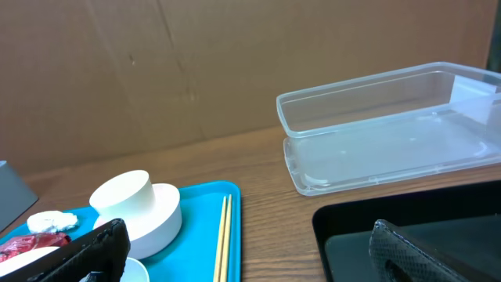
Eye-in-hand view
the black tray near (449, 204) lateral offset from jaws: Right by 22.5 cm.
the black tray near (449, 204) depth along approach from the fingertips: 15.7 cm.
